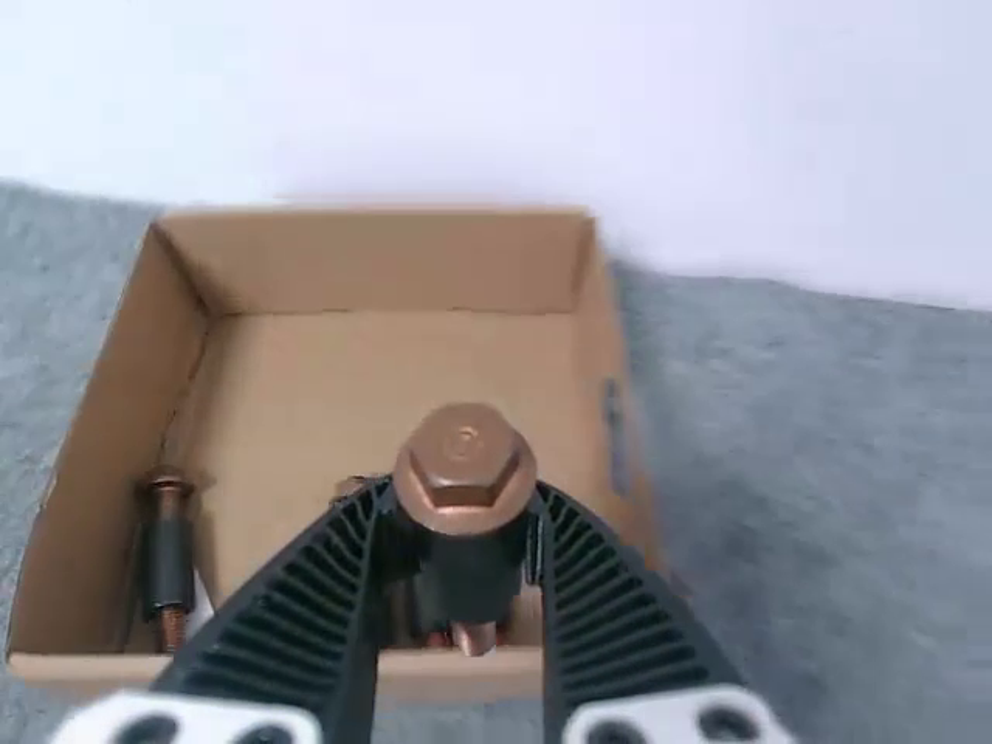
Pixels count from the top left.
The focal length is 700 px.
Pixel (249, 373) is 0.0 cm above the floor.
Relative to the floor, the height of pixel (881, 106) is 10.9 cm.
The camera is 28.2 cm above the floor.
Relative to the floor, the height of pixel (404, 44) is 10.7 cm.
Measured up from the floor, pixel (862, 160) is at 8.2 cm.
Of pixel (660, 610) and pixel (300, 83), pixel (300, 83) is lower.
